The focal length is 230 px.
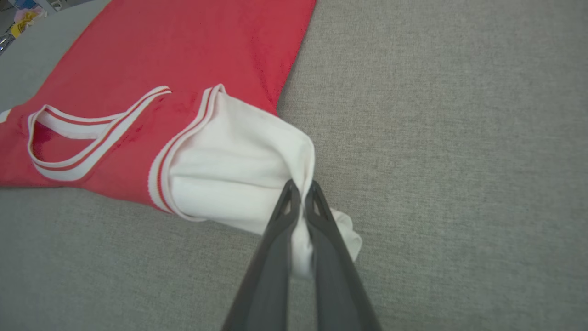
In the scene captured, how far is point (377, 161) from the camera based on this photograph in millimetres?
142

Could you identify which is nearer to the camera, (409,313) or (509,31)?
(409,313)

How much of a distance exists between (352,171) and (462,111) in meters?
0.080

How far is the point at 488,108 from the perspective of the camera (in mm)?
139

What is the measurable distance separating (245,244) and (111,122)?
0.529ft

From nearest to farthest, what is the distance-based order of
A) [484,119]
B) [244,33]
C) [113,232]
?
1. [484,119]
2. [113,232]
3. [244,33]

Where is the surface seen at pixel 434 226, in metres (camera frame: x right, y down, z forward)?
(0.079, 0.035, 0.124)

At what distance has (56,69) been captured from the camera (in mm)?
264

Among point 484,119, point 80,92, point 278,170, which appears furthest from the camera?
point 80,92

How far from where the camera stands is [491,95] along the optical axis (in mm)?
141

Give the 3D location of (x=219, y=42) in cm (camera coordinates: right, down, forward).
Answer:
(-6.6, -10.9, 20.0)

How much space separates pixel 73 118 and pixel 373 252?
0.290 metres

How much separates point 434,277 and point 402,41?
163mm

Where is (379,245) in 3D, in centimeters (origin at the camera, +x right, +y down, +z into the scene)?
(4.9, 4.6, 12.7)

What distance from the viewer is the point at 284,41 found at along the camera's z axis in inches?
7.15

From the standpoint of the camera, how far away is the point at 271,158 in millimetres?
114

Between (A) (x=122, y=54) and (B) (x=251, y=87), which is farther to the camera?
(A) (x=122, y=54)

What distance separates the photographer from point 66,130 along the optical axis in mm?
209

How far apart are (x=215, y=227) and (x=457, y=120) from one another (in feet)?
0.561

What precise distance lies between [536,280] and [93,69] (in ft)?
1.330

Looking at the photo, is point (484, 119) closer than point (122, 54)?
Yes

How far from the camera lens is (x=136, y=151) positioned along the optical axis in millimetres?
159

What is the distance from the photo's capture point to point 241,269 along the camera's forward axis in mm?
138
